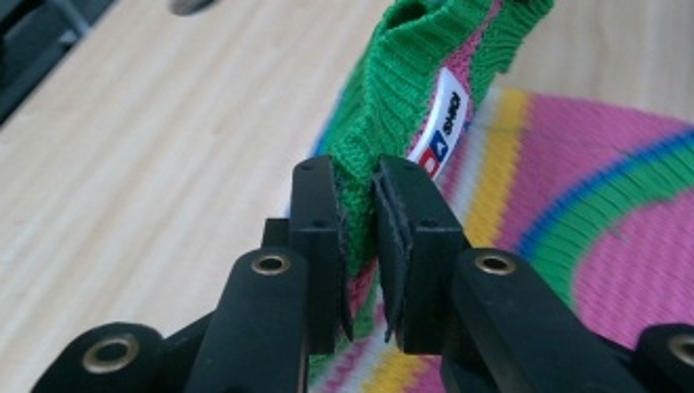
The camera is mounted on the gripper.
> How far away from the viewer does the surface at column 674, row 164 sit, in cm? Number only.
19.0
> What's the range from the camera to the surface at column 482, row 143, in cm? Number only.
21.6
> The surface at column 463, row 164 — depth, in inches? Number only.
8.4
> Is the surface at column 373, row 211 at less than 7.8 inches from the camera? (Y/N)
Y.
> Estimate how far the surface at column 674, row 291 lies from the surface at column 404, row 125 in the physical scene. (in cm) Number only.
12.6
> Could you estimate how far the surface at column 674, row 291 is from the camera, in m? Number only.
0.167
